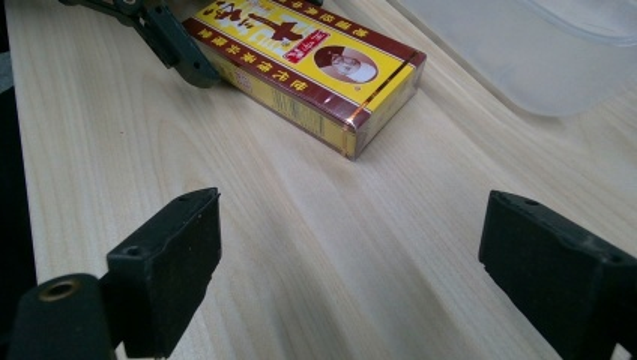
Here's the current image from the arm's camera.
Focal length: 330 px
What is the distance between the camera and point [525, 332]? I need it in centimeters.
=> roughly 11.5 centimeters
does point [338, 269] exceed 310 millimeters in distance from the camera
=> no
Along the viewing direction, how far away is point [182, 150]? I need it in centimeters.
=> roughly 16.3 centimeters
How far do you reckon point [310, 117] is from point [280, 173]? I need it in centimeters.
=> roughly 2.9 centimeters
